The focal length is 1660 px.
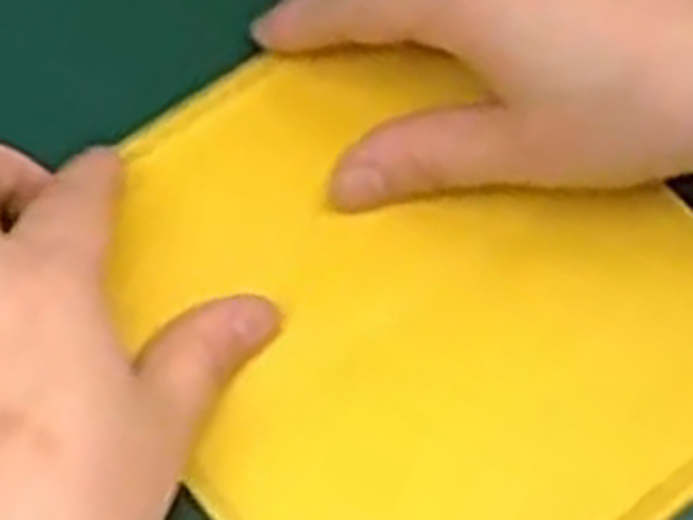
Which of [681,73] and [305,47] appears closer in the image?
[681,73]

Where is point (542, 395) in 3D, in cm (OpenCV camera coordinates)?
(5.1, 3.5, 43.3)

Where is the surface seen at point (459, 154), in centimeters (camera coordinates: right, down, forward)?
(2.9, -2.7, 43.1)

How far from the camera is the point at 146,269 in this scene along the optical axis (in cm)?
44.2

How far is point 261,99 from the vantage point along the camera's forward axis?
1.526 ft

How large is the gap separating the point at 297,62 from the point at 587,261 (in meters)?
0.098

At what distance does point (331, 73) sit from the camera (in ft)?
1.515

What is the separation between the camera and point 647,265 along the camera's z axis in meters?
0.442

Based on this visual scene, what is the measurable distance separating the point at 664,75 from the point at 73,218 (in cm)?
14.8

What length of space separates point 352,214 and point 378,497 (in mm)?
80

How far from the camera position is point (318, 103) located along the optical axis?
0.466 m

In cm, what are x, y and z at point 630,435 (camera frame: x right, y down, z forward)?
(7.2, 4.5, 42.3)

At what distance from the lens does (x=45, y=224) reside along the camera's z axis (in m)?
0.405

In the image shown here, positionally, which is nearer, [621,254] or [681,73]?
[681,73]

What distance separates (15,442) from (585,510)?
14.6cm

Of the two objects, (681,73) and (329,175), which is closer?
(681,73)

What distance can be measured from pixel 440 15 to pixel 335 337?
8.9cm

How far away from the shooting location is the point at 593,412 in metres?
0.428

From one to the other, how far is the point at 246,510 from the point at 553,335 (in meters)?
0.093

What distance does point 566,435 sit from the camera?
1.399 feet

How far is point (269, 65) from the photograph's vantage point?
1.528 feet
